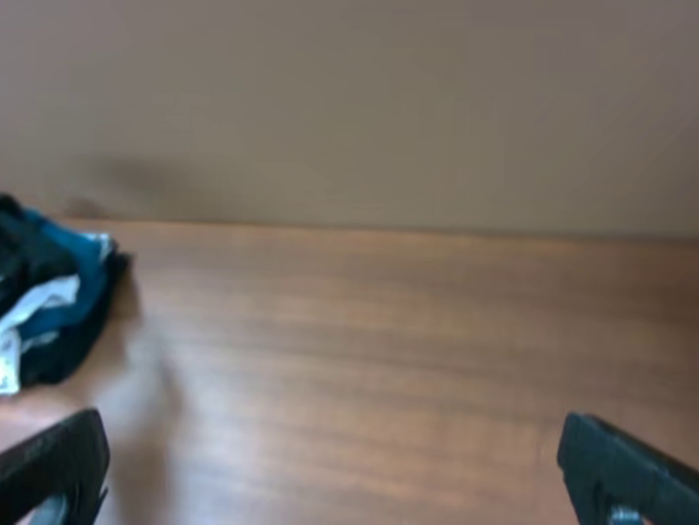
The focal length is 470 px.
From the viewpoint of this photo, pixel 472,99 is 550 millimeters away.
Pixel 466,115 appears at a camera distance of 569 millimeters.
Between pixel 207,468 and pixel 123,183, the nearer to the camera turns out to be pixel 207,468.
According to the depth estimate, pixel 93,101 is 652 millimeters from the camera.
